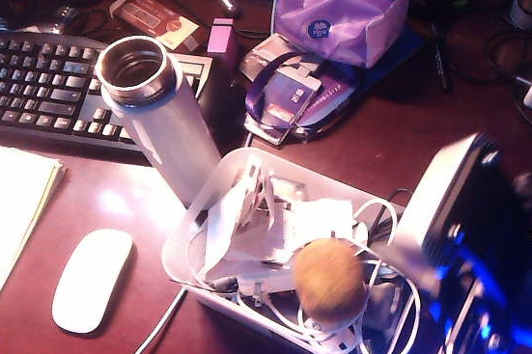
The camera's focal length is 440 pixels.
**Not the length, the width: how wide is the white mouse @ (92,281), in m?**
Around 0.063 m

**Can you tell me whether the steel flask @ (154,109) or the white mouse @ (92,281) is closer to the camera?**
The steel flask

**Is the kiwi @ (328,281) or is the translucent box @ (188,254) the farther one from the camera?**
The translucent box

